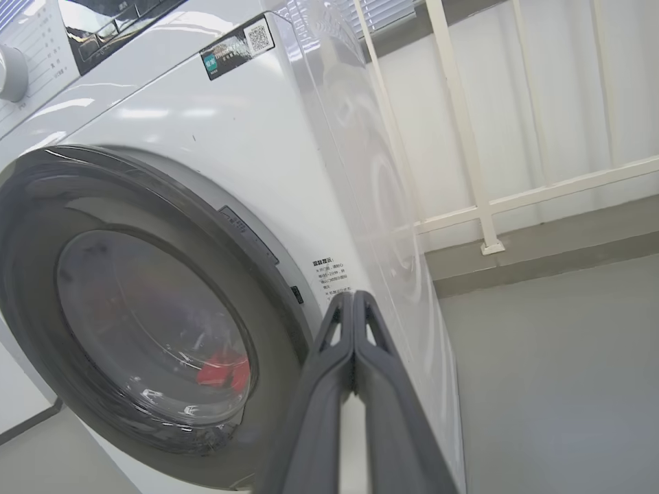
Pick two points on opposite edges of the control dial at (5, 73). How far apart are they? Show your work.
Actual size ≈ 5.3 cm
Edges: (4, 45), (6, 100)
Apparent size = √((6 − 4)² + (100 − 45)²) = 55 px
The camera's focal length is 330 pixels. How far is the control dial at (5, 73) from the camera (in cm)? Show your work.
Depth = focal length × actual size / apparent size = 330 × 5.3 / 55 = 31.8 cm
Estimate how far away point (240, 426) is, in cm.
42.6
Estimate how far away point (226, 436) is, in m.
0.443
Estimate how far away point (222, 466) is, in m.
0.447
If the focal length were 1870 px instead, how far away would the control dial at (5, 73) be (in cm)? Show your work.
Depth = focal length × actual size / apparent size = 1870 × 5.3 / 55 = 180.2 cm
